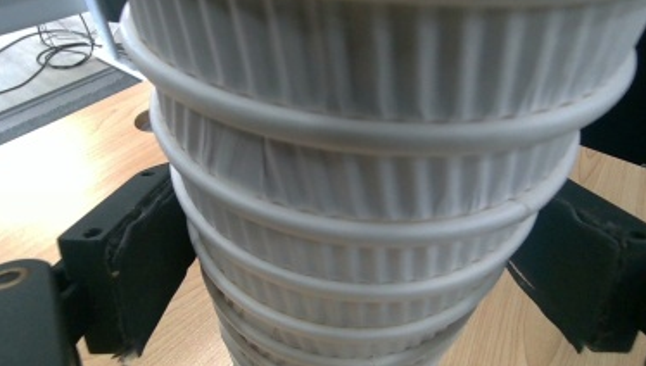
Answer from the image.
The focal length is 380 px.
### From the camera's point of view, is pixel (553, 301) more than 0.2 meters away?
no

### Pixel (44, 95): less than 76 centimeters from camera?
no

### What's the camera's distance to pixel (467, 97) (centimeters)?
3.6 centimeters

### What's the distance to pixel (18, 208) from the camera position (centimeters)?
31.3 centimeters

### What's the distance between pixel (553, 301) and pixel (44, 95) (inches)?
77.3 inches

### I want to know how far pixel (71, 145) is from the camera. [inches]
14.8 inches

